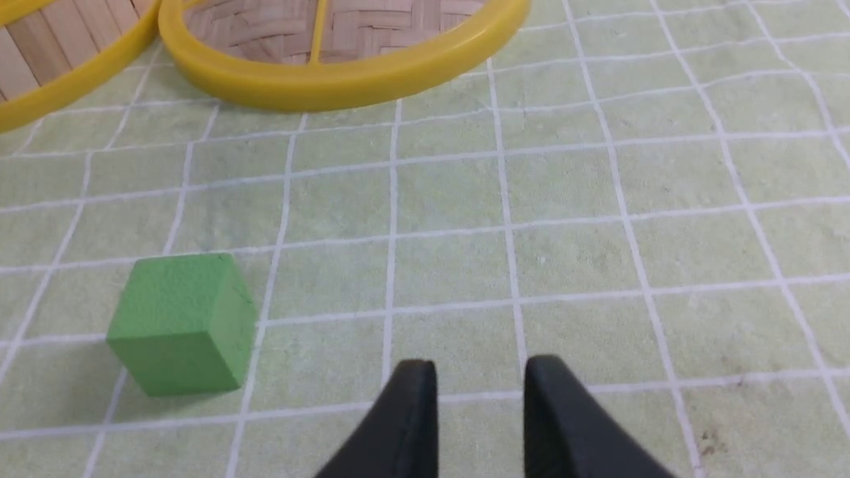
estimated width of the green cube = 5.3 cm
